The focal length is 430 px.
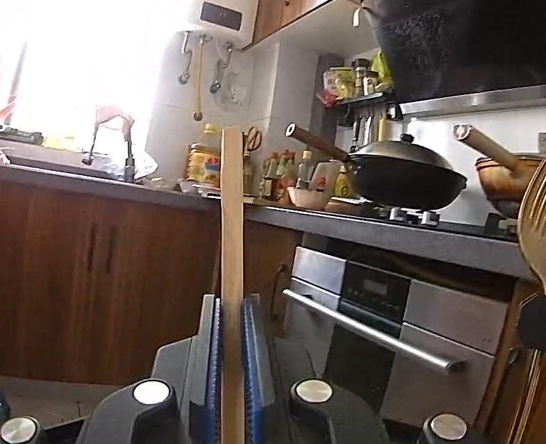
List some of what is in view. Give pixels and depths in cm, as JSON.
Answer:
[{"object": "table", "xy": [477, 249], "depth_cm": 56.8}, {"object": "wooden chopstick", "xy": [232, 252], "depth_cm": 13.1}, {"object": "black wok", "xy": [404, 172], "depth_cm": 103.0}]

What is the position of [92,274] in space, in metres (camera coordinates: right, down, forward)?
(-0.574, 0.173, 1.276)

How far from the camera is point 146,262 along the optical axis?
136.0cm

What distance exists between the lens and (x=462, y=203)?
1275 millimetres

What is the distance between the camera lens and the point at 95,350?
1.301 metres

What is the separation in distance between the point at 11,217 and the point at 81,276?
0.294 meters

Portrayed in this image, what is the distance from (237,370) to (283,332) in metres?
0.959

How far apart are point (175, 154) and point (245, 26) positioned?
68.8 cm

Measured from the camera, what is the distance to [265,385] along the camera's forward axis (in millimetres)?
84

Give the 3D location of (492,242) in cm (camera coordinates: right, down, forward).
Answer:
(30.9, 3.1, 54.4)

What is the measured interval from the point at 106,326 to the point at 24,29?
1.462 meters

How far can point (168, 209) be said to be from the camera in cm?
137.9

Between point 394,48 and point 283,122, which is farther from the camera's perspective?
point 283,122

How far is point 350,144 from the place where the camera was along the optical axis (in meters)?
1.742

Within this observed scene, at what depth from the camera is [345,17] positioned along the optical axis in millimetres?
1470

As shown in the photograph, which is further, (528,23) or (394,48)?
(394,48)

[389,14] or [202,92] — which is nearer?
[389,14]

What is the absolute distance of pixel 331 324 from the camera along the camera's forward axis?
0.890 m
